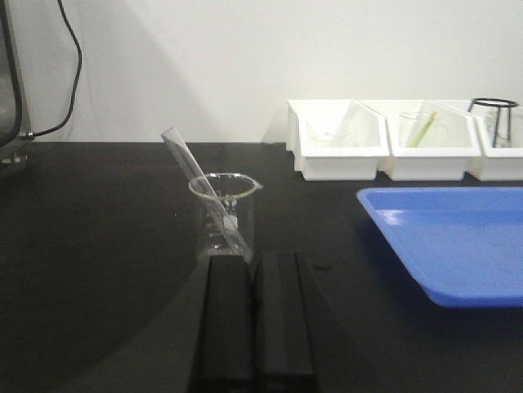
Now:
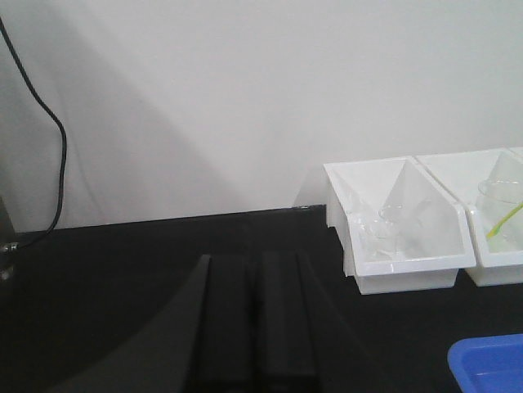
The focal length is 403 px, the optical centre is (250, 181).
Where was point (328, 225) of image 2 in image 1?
[287, 150]
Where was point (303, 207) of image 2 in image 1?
[269, 143]
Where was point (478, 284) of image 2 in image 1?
[392, 179]
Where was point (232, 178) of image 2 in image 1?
[213, 111]
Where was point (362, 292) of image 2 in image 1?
[306, 178]
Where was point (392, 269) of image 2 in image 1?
[328, 153]
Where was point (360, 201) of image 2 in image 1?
[314, 133]
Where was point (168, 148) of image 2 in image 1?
[164, 79]
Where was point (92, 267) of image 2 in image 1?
[93, 160]
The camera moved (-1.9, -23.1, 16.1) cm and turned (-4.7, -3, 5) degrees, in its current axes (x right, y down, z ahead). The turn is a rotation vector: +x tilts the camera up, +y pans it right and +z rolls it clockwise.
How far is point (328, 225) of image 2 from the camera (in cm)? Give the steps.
In image 1: (287, 150)
Lens distortion: small
Corrected for the turn = (287, 150) rotated by (4.7, 3, -5) degrees = (305, 112)
Disparity in y = 112 - 225 = -113 px
Pixels from centre = 112 - 181 = -69 px
Depth = (focal length × move down - pixels from centre × move ahead) / disparity = (403 × (-23.1) - (-69) × 16.1) / (-113) = (-9309.3 - (-1110.9)) / (-113) = -8198.4 / (-113) = 72.6 cm
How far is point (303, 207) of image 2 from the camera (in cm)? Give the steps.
In image 1: (269, 143)
Lens distortion: small
Corrected for the turn = (269, 143) rotated by (4.7, 3, -5) degrees = (286, 107)
Disparity in y = 107 - 207 = -100 px
Pixels from centre = 107 - 181 = -74 px
Depth = (focal length × move down - pixels from centre × move ahead) / disparity = (403 × (-23.1) - (-74) × 16.1) / (-100) = (-9309.3 - (-1191.4)) / (-100) = -8117.9 / (-100) = 81.2 cm
